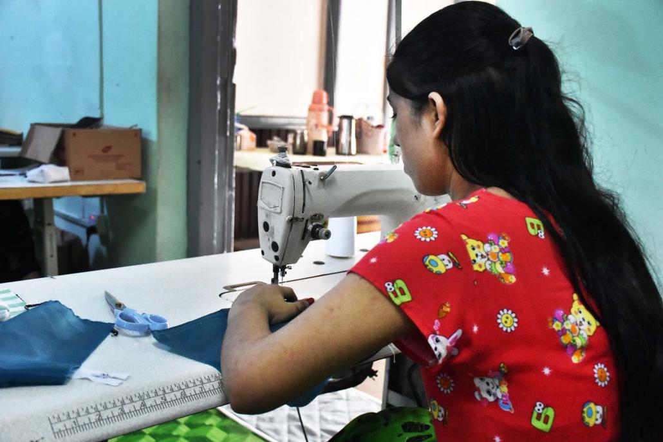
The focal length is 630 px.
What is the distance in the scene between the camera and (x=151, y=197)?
270 centimetres

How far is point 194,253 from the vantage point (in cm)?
269

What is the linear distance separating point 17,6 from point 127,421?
4.12 metres

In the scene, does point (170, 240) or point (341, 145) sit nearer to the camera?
point (170, 240)

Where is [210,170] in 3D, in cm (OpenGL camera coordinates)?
(-50, 21, -260)

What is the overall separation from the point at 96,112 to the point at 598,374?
2913mm

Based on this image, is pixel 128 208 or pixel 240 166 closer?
pixel 128 208

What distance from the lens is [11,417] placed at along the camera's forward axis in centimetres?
83

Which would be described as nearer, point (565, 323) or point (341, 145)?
point (565, 323)

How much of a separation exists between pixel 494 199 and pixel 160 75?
2.01m

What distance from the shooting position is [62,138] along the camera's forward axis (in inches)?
105

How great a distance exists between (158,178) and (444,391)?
2.00m

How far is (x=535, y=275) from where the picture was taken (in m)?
0.83

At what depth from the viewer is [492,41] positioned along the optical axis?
3.03ft

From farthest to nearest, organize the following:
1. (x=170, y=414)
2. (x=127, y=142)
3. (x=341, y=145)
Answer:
(x=341, y=145) > (x=127, y=142) > (x=170, y=414)

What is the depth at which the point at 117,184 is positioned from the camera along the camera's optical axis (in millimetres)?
2627

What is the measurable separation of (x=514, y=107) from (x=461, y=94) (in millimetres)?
79

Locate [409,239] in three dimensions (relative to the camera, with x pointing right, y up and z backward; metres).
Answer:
(0.10, -0.02, -0.79)

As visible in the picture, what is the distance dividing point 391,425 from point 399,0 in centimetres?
137

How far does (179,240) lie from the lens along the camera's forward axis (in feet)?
8.95

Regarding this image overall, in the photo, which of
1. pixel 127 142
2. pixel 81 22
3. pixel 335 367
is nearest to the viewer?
pixel 335 367

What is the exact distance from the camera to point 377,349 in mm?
806

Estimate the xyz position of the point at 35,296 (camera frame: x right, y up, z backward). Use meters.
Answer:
(-0.61, -0.16, -1.30)
